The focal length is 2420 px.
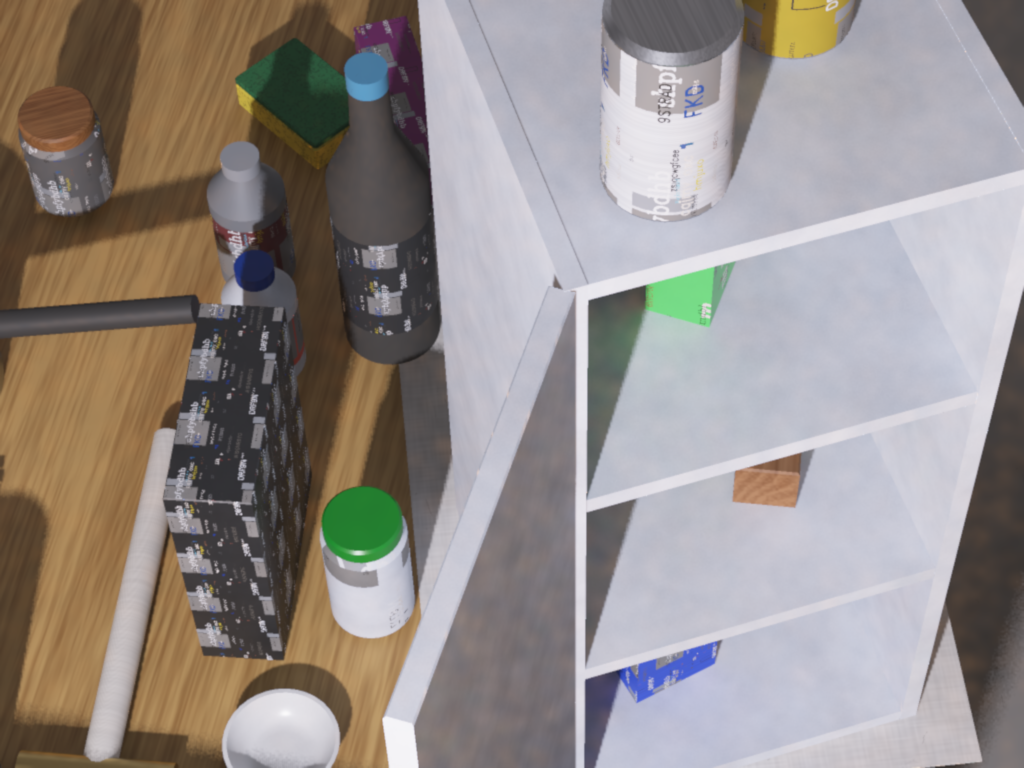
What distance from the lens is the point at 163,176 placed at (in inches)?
79.47

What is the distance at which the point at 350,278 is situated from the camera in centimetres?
182.6

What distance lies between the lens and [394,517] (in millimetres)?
1681

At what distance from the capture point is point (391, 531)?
5.493 feet

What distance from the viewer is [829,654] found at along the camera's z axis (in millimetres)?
1733

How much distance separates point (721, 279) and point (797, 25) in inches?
8.15

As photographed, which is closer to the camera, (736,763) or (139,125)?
(736,763)

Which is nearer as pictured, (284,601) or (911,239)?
(911,239)

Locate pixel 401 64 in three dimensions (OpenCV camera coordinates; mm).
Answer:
(-93, -268, 2031)

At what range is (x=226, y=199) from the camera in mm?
1864

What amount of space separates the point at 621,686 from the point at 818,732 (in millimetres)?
142

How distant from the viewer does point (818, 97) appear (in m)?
1.250

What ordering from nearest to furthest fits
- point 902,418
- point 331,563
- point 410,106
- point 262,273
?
1. point 902,418
2. point 331,563
3. point 262,273
4. point 410,106

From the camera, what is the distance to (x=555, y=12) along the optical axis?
128.8 centimetres

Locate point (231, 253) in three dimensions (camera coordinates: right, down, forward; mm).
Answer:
(-221, -103, 1906)

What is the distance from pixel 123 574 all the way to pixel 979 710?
50.08 inches

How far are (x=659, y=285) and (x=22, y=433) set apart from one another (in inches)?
26.48
